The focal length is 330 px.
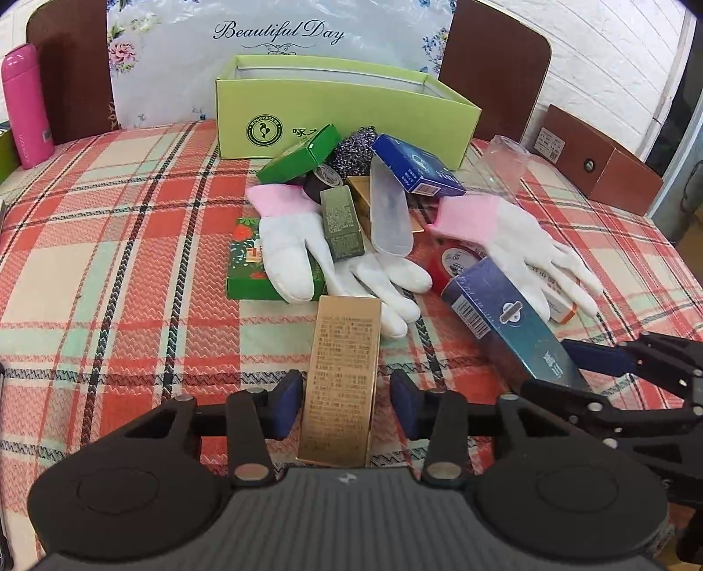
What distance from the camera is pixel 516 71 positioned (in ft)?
1.29

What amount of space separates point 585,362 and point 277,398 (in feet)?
0.62

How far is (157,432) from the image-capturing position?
0.08 m

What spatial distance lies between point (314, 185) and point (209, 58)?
0.28 metres

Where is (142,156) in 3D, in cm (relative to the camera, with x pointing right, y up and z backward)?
(-23.0, 15.8, -29.0)

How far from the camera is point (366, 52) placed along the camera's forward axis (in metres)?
0.36

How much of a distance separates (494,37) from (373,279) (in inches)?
18.34

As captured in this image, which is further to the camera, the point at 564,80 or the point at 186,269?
the point at 564,80

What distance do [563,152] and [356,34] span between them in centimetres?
41.1

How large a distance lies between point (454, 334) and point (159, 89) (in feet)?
1.54

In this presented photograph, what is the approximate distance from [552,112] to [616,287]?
1.242ft

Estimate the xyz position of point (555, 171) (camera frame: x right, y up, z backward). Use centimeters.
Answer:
(37.5, 22.7, -46.8)

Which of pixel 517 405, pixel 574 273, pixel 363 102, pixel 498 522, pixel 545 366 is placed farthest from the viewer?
pixel 363 102

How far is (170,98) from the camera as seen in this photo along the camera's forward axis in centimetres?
34.5

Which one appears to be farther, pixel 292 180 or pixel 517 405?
pixel 292 180

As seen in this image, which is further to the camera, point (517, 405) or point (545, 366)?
point (545, 366)

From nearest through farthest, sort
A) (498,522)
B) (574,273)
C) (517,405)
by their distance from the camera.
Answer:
(498,522) → (517,405) → (574,273)

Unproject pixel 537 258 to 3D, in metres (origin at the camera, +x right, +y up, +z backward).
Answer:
(0.152, 0.031, -0.229)

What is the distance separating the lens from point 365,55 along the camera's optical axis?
36.0cm

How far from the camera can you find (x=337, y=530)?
45 mm

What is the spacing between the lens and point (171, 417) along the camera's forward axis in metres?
0.09

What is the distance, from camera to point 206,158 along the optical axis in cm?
29.5

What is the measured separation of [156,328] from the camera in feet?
0.56
